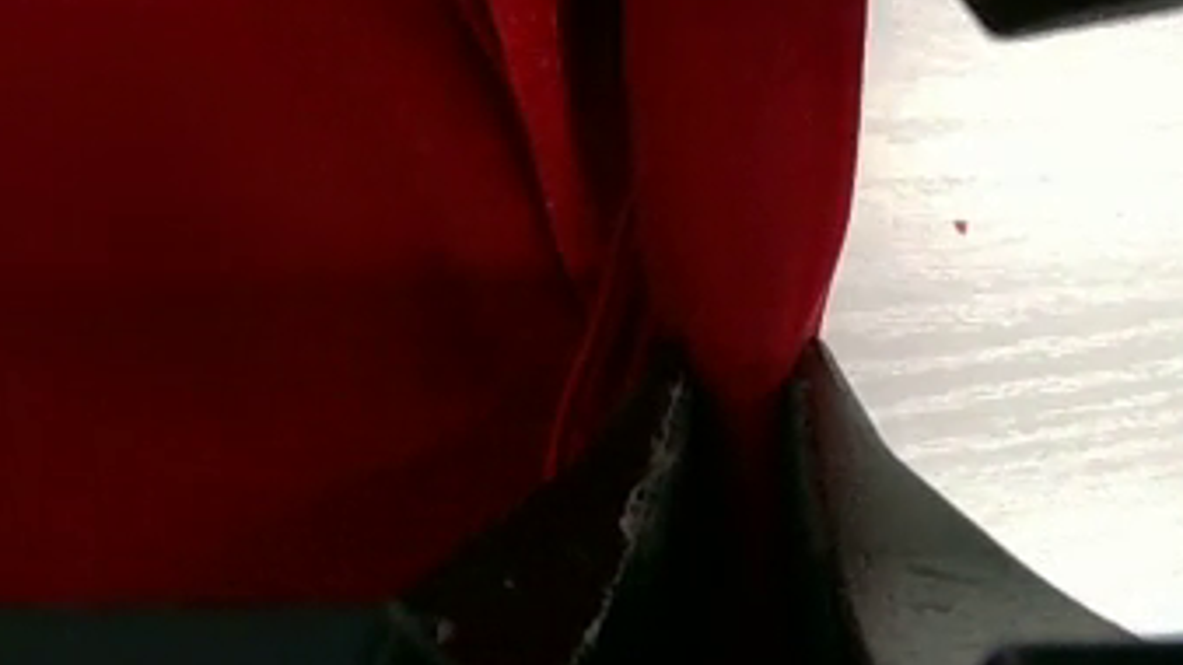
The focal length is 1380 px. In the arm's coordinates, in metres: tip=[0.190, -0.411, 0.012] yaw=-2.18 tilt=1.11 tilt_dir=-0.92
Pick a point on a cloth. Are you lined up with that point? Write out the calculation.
Cloth: pixel (159, 180)
Where the gripper would land if it went straight down: (728, 373)
Offset right in the picture ≈ -0.058 m
Offset up in the picture ≈ 0.017 m
Picture right, in the arm's axes = (cos(yaw), sin(yaw)) = (cos(-2.18), sin(-2.18)) = (-0.572, -0.820)
Picture up, in the arm's axes = (-sin(yaw), cos(yaw)) = (0.820, -0.572)
Move = offset right × picture right + offset up × picture up = -0.058 × (-0.572, -0.820) + 0.017 × (0.820, -0.572) = (0.047, 0.038) m
Goal = tip + move = (0.190, -0.411) + (0.047, 0.038) = (0.237, -0.373) m
Length of the move = √(0.047² + 0.038²) = 0.060 m
Lined up (within 0.02 m)? 0.060 ≥ 0.02, so no
